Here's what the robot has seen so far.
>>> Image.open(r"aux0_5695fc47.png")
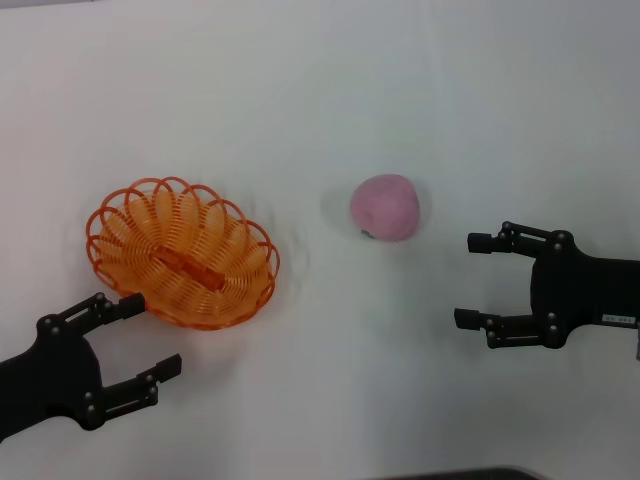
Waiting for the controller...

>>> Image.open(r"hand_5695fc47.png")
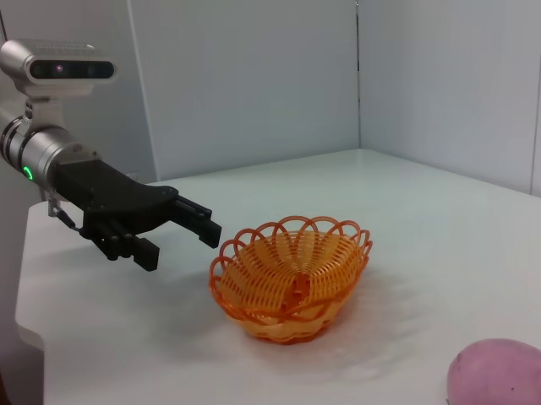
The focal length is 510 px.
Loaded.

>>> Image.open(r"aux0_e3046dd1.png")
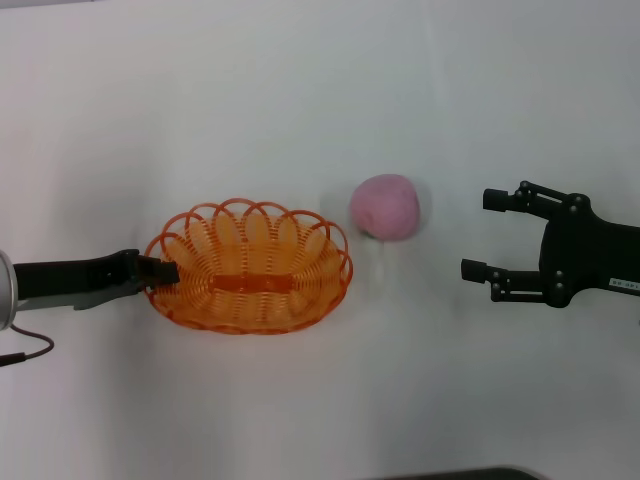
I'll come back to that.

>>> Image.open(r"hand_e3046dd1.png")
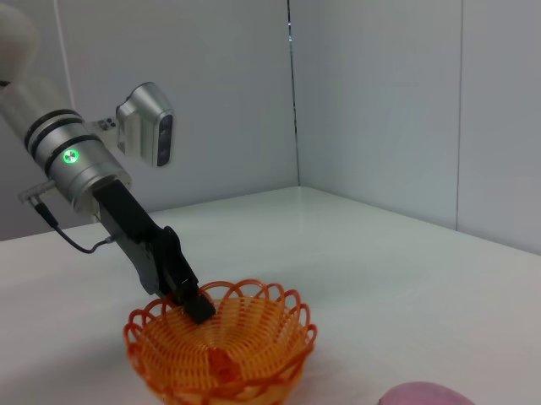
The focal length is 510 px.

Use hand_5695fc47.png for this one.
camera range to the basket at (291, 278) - 42.1cm
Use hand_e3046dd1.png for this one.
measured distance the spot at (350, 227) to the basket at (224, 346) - 36.8cm
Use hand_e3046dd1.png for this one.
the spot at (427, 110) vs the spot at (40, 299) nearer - the spot at (40, 299)
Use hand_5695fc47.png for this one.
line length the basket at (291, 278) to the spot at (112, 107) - 80.7cm
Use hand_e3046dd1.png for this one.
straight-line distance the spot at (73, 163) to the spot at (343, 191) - 57.2cm
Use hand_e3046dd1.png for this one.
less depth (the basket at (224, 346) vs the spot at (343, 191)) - the basket at (224, 346)
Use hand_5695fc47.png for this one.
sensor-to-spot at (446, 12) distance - 73.5cm
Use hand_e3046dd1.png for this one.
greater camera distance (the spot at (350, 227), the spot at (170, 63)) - the spot at (170, 63)
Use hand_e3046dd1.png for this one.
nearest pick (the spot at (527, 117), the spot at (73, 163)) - the spot at (73, 163)
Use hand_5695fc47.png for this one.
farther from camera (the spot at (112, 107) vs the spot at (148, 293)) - the spot at (112, 107)
